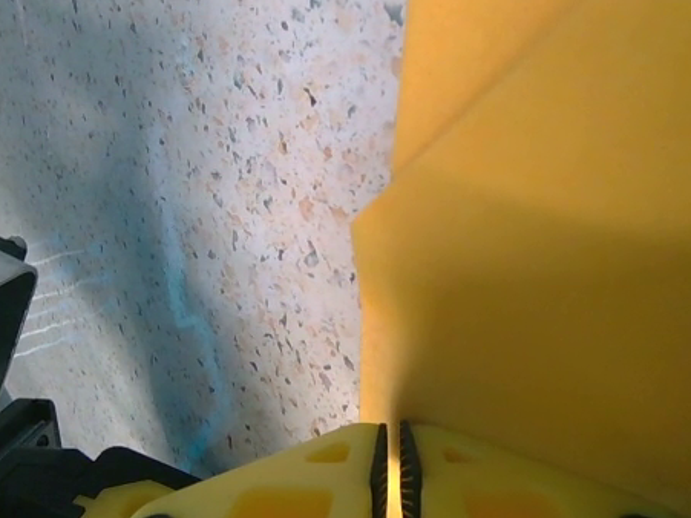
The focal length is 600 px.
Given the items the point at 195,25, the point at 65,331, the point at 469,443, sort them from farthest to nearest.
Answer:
the point at 65,331 → the point at 195,25 → the point at 469,443

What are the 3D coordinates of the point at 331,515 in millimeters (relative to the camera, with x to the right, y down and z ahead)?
(-1, 27, 65)

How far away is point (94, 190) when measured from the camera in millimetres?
194

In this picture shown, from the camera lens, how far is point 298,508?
0.071 m

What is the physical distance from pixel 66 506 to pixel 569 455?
0.120 metres

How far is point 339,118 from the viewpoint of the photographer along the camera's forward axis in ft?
0.295

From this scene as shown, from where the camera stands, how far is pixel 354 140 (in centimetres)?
8.9

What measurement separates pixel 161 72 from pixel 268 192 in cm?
4.5

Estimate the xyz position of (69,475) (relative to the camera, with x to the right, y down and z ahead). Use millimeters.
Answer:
(-66, 52, 152)

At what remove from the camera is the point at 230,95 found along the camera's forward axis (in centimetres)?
11.3

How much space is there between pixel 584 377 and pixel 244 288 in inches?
3.17

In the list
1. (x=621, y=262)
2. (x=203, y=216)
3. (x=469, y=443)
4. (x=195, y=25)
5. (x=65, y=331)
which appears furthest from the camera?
(x=65, y=331)

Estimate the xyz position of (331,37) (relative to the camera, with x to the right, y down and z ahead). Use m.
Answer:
(-0.002, -0.032, 0.086)

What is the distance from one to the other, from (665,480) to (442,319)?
3.2 centimetres

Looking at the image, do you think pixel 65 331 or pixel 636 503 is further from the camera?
pixel 65 331

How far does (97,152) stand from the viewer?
18.2 cm

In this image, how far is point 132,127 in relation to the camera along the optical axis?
15.5cm

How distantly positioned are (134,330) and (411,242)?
14.4 cm

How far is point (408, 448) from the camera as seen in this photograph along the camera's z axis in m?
0.082

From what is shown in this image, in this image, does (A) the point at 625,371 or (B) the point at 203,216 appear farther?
(B) the point at 203,216

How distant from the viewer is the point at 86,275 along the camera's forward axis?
22.8 cm

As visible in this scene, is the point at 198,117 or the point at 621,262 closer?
the point at 621,262
